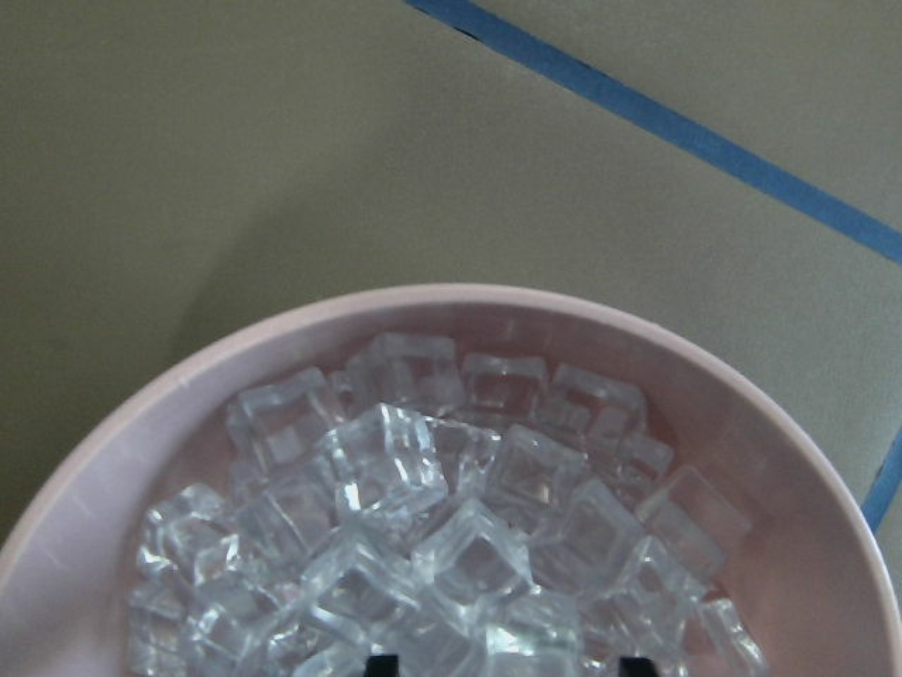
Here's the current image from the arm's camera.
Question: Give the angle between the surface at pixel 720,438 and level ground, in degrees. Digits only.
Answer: 79

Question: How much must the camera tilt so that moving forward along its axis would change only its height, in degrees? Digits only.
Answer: 7

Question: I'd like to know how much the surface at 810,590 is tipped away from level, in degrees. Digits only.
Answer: 80

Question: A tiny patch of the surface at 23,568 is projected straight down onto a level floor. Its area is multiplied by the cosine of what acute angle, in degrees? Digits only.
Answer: 79

